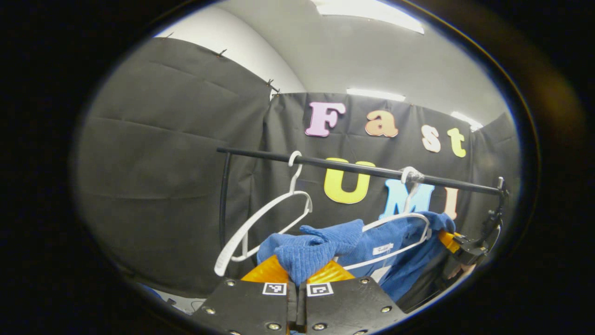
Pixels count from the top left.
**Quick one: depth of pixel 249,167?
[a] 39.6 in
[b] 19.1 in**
a

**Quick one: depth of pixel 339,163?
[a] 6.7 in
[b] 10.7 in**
b

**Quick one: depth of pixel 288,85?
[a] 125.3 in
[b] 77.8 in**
b

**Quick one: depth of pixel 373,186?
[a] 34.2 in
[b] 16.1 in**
a

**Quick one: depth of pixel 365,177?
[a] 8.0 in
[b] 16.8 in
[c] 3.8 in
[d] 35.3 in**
d

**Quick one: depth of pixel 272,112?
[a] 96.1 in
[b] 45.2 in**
b

